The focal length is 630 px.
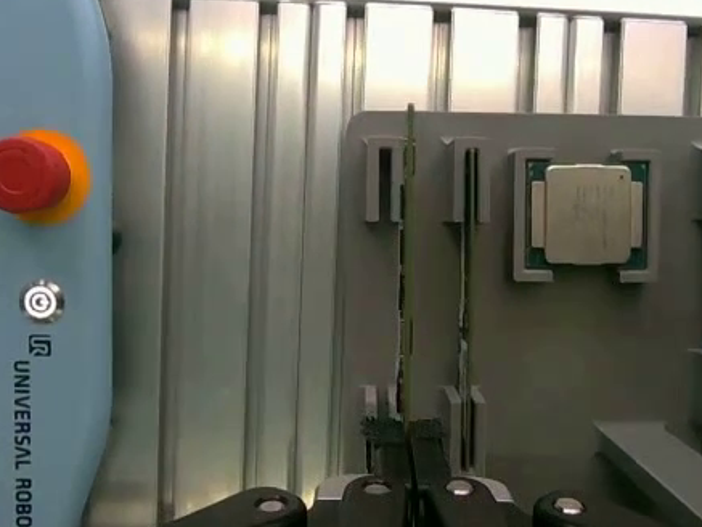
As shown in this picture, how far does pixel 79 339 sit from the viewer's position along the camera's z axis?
26.0 cm

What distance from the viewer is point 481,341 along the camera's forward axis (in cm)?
28.6

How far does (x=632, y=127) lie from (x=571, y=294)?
0.081 m

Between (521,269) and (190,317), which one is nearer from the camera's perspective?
(521,269)

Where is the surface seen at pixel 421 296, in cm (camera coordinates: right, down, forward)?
(3.2, 1.5, 28.5)

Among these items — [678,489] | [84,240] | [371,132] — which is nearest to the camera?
[678,489]

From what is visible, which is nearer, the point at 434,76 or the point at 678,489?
the point at 678,489

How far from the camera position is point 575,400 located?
0.945ft

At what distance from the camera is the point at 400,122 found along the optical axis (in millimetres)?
282

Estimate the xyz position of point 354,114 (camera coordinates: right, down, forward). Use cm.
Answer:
(0.2, -6.9, 29.1)

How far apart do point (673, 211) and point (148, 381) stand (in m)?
0.254

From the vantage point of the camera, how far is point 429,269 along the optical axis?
284 mm

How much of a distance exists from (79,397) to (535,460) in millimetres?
200

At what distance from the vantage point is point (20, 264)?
0.256 meters

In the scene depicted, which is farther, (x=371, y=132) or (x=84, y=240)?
(x=371, y=132)

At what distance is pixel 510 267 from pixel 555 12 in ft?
0.398

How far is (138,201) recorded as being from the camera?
0.291 m

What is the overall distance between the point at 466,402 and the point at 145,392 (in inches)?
5.77

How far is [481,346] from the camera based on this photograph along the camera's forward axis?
28.6 centimetres

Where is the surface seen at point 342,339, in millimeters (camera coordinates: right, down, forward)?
(-3, 35, 294)

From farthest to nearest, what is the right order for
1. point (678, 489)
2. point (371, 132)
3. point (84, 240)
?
point (371, 132) → point (84, 240) → point (678, 489)

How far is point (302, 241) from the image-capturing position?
29.4cm

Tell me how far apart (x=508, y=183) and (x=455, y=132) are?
1.30 inches
